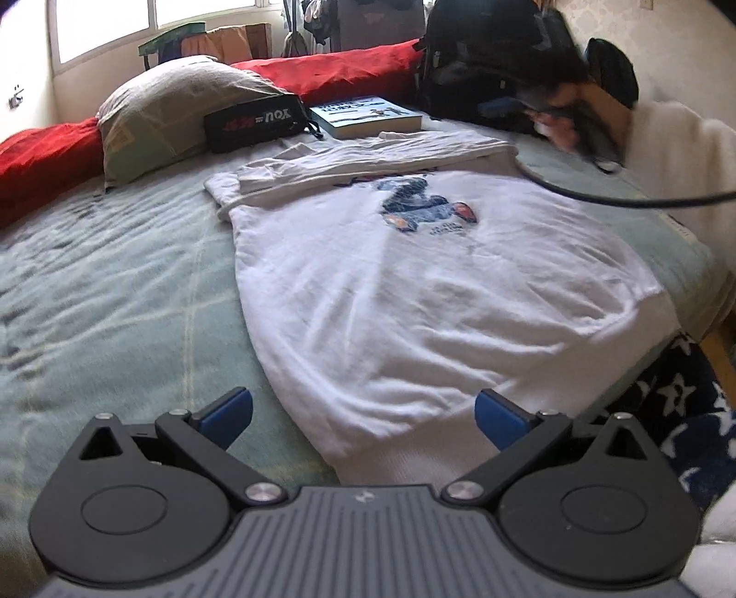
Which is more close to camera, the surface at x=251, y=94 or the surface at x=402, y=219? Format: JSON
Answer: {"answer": "surface at x=402, y=219"}
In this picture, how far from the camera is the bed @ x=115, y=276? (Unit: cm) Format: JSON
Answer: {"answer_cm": 28.4}
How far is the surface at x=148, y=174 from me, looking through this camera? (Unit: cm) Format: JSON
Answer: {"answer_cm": 53.6}
